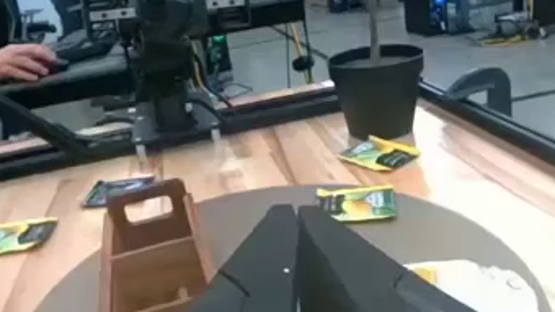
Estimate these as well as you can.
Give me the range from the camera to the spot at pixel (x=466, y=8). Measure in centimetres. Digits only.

480.0

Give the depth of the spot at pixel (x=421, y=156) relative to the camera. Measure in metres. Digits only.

0.608

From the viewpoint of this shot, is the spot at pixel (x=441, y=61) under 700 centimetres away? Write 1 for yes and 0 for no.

1

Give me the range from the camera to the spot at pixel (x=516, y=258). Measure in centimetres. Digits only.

41.1

